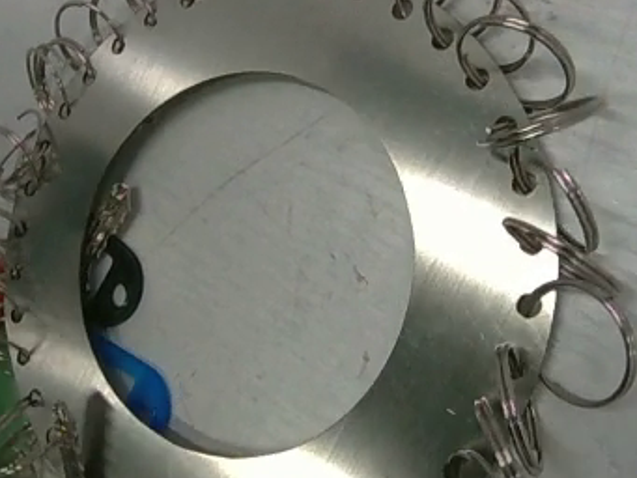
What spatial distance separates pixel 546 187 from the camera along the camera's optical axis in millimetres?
135

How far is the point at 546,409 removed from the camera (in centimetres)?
13.1

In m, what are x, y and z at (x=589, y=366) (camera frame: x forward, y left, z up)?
(0.129, -0.046, -0.022)

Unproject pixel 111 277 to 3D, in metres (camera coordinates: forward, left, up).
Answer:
(0.179, 0.051, -0.009)

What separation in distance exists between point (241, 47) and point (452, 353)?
8.2 cm

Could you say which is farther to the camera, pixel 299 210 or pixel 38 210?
pixel 38 210

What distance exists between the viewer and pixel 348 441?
0.145 metres

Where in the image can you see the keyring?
[456, 288]

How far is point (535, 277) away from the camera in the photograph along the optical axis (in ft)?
0.437

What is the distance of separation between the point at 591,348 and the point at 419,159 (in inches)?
1.84

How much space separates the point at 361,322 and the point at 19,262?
0.309ft

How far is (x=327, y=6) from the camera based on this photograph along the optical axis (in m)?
0.158

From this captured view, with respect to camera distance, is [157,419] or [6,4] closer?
[157,419]

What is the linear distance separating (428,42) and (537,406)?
0.236 feet

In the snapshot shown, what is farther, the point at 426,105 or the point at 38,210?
the point at 38,210

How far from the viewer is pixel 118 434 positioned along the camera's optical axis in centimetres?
16.8

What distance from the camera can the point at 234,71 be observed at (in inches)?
6.58

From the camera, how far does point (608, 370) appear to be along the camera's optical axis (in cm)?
12.8
